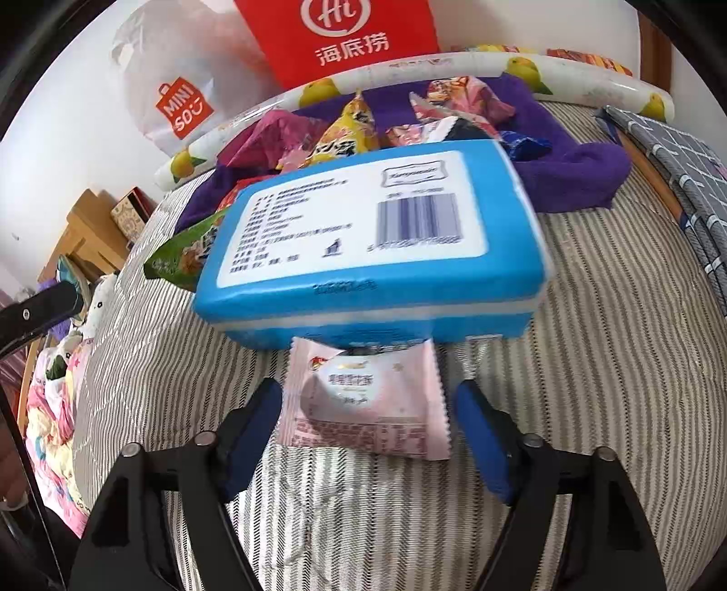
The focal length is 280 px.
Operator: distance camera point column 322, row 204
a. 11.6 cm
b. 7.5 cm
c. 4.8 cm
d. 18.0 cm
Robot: a
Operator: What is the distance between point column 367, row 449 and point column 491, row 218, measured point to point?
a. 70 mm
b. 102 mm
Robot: b
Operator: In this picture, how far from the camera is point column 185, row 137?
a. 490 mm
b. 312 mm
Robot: b
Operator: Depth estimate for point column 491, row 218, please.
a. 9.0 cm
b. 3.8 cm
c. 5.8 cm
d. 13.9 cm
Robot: a
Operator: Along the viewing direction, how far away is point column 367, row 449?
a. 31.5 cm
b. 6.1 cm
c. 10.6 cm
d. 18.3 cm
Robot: c
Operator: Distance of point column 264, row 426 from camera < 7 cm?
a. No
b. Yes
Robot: a
